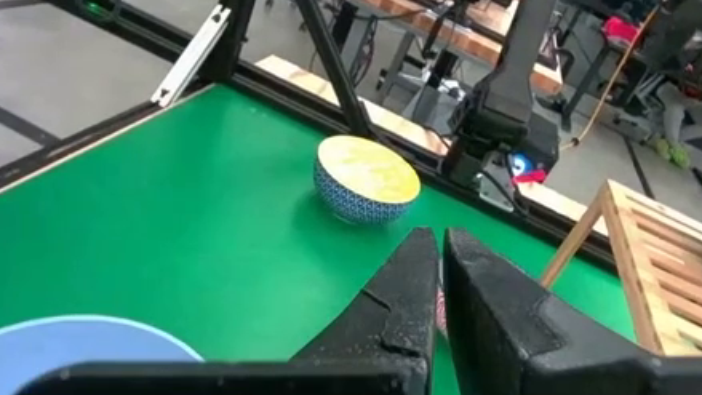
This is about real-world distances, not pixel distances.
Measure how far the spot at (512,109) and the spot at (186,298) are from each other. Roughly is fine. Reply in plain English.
The vector from the spot at (512,109) to the spot at (186,298) has a length of 43 cm.

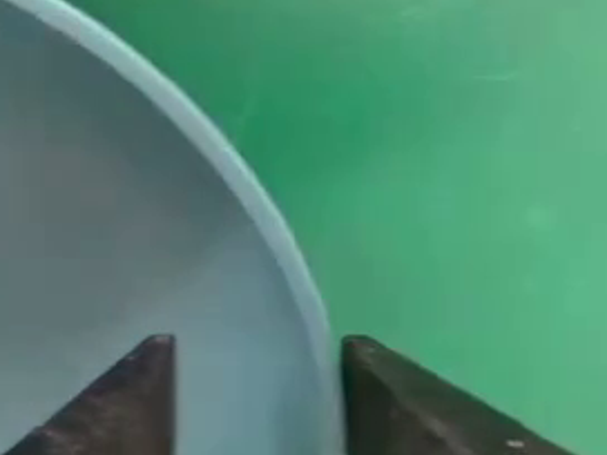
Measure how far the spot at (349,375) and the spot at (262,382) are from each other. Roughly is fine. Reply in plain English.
The vector from the spot at (349,375) to the spot at (262,382) has a length of 2 cm.

